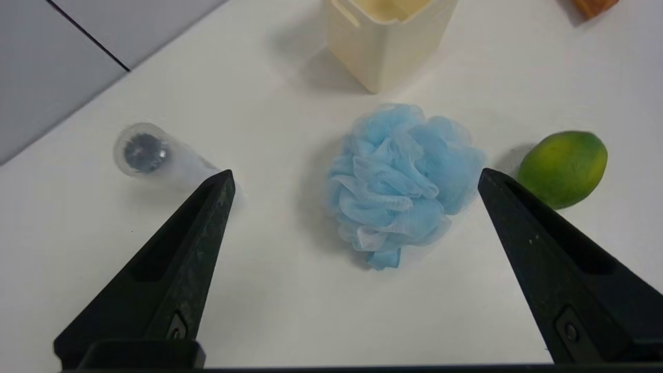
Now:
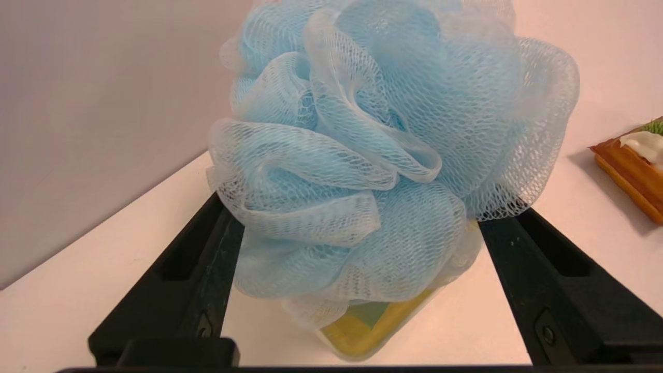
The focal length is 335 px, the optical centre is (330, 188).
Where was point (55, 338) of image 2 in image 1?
[178, 95]
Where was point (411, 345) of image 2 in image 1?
[413, 96]
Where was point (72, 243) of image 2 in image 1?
[176, 39]
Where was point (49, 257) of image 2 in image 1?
[162, 48]
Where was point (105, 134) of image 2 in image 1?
out of view
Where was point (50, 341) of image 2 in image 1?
[176, 97]
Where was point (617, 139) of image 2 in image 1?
out of view
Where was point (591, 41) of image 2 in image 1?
out of view
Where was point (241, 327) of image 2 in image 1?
[301, 87]
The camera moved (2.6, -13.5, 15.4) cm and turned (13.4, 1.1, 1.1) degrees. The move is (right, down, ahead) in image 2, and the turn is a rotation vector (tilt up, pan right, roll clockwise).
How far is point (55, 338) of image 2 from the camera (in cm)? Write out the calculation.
Match in image 1: (178, 95)
Lens distortion: small
With the camera's turn undone = (178, 95) rotated by (-13.4, -1.1, -1.1) degrees = (175, 178)
Parallax in y = 178 - 338 = -160 px
Pixels from centre = 178 - 188 = -10 px
Depth = (focal length · move down - pixels from centre · move ahead) / parallax = (335 · (-13.5) - (-10) · 15.4) / (-160) = (-4522.5 - (-154)) / (-160) = -4368.5 / (-160) = 27.3 cm
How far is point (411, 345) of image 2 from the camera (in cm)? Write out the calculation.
Match in image 1: (413, 96)
Lens distortion: small
With the camera's turn undone = (413, 96) rotated by (-13.4, -1.1, -1.1) degrees = (402, 175)
Parallax in y = 175 - 345 = -170 px
Pixels from centre = 175 - 188 = -13 px
Depth = (focal length · move down - pixels from centre · move ahead) / parallax = (335 · (-13.5) - (-13) · 15.4) / (-170) = (-4522.5 - (-200.2)) / (-170) = -4322.3 / (-170) = 25.4 cm
